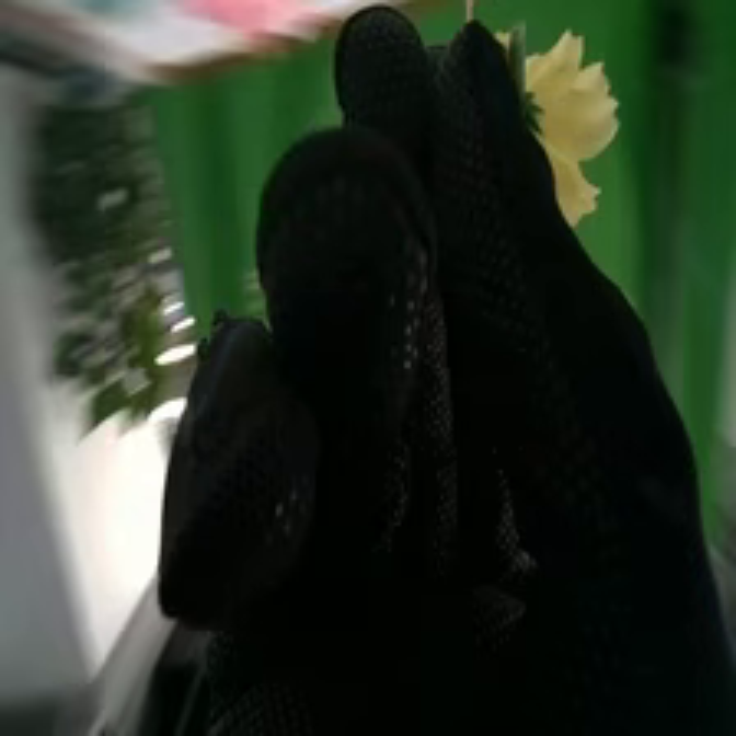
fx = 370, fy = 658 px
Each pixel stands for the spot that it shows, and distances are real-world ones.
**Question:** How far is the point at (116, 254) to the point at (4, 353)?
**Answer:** 0.67 m

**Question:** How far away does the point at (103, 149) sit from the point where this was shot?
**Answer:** 2.41 m

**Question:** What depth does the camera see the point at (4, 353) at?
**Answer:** 2.21 m

